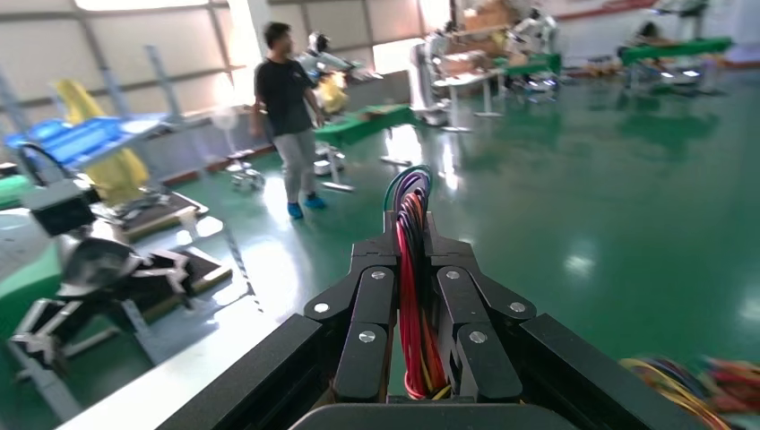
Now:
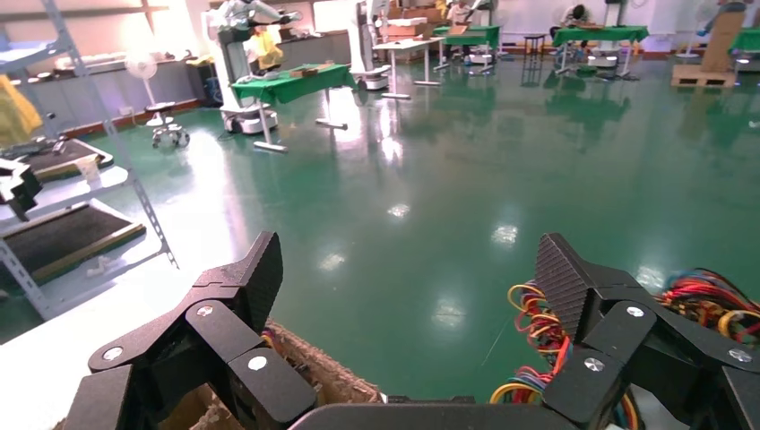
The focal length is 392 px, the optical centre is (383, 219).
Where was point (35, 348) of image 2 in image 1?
[153, 387]
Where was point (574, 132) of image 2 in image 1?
[652, 155]
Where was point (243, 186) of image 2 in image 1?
[315, 226]
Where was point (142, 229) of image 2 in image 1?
[230, 273]
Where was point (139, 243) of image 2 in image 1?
[227, 286]
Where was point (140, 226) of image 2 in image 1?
[229, 270]
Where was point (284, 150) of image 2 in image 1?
[351, 190]
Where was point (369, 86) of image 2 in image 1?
[430, 122]
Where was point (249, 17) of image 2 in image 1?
[319, 69]
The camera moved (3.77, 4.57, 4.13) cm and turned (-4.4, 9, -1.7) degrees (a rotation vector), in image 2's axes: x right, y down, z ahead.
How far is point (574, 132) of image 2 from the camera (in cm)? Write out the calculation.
In image 1: (652, 155)
Lens distortion: small
With the camera's turn undone = (652, 155) rotated by (4.4, -9, 1.7) degrees = (575, 137)
Disparity in y = 137 - 132 = 5 px, too small to triangulate
Estimated depth ≈ 378.5 cm
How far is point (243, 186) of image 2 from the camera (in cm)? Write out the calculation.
In image 1: (315, 226)
Lens distortion: small
With the camera's turn undone = (315, 226) rotated by (4.4, -9, 1.7) degrees = (249, 192)
Disparity in x = 249 - 243 = 6 px, too small to triangulate
Estimated depth ≈ 323.7 cm
